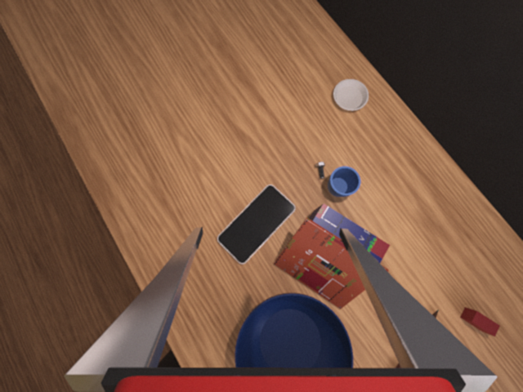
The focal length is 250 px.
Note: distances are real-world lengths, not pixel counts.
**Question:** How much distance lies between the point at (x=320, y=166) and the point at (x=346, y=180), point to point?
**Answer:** 2.1 in

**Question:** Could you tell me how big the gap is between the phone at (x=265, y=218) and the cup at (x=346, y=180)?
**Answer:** 2.7 in

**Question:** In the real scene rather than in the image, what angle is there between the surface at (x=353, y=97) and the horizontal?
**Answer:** 0 degrees

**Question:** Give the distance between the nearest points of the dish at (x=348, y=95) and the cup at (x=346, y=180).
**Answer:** 5.0 in

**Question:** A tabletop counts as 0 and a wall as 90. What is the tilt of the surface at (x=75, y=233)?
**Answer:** 0 degrees

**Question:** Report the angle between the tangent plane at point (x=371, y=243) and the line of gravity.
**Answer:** 90 degrees

